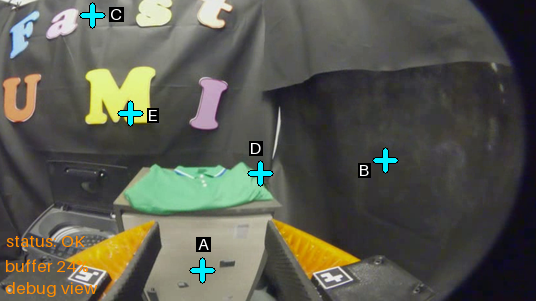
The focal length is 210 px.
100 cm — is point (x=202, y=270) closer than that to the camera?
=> yes
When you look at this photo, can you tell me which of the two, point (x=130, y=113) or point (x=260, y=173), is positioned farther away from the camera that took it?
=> point (x=260, y=173)
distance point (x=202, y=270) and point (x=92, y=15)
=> about 145.4 cm
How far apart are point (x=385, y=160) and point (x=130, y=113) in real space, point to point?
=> about 104.4 cm
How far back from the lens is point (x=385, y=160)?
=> about 53.0 cm
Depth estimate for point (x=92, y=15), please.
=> about 57.8 cm
